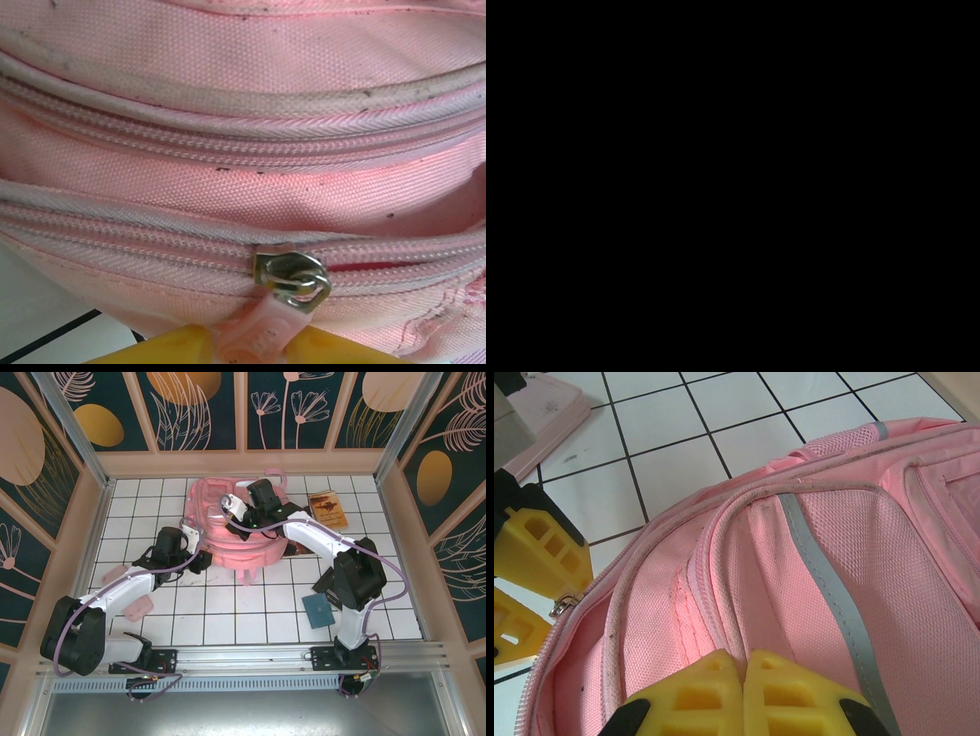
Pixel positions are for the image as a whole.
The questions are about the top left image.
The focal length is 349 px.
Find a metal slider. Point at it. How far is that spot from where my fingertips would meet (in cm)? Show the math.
Where the fingertips would meet: pixel (250, 339), depth ≈ 9.4 cm
Metal slider: pixel (293, 278), depth ≈ 6.6 cm
Ahead = object depth − fingertip depth = 6.6 − 9.4 = -2.8 cm
Right of the fingertips ≈ 0.8 cm
Down from the fingertips ≈ -2.2 cm
Distance = √(ahead² + right² + down²) = √((-2.8)² + 0.8² + (-2.2)²) = 3.6 cm
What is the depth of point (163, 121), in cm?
6.2
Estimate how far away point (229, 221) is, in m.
0.070
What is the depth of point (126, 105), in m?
0.062
